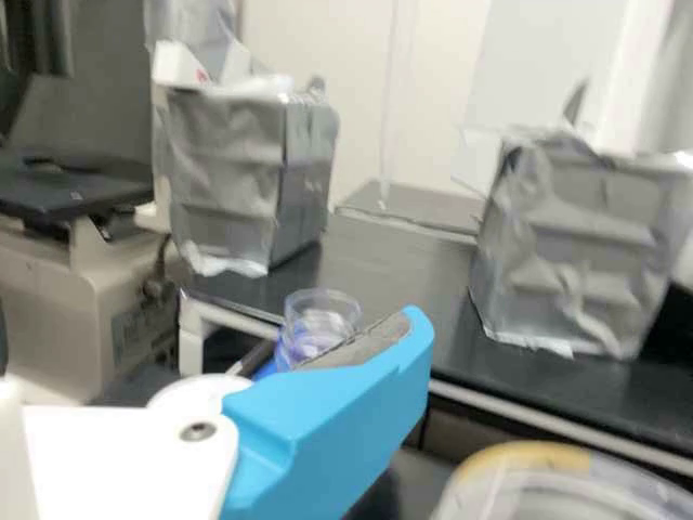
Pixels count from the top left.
camera-nearest of the surface at [435, 134] and the surface at [662, 224]: surface at [662, 224]
distance from camera to the surface at [486, 90] (cm): 51
less depth (the surface at [646, 93] vs the surface at [109, 189]): surface at [646, 93]
the surface at [200, 268] vs the surface at [515, 419] nearer: surface at [515, 419]
d(the surface at [515, 419], the surface at [109, 189]) (cm): 35
